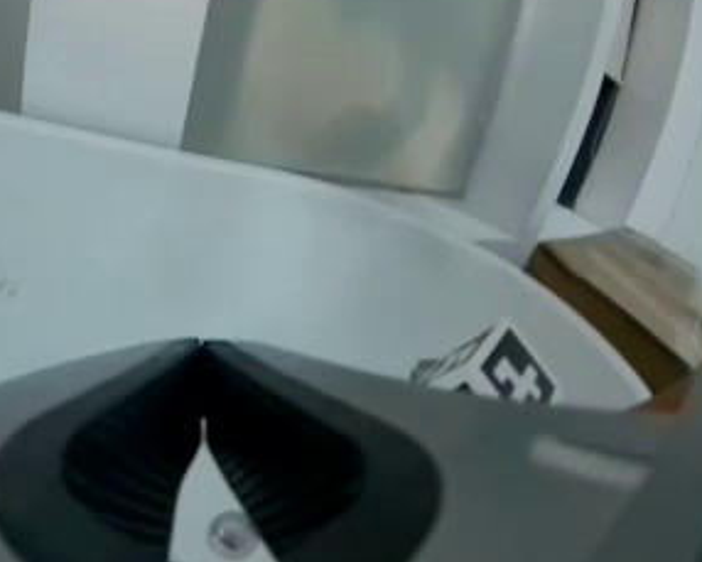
I need the depth offset of point [283, 212] relative to point [52, 52], please.
around 22.0 centimeters
point [153, 82] vs point [165, 322], which is further away
point [165, 322]
Estimate the distance that separates point [283, 212] and point [197, 298].
around 15.8 centimeters
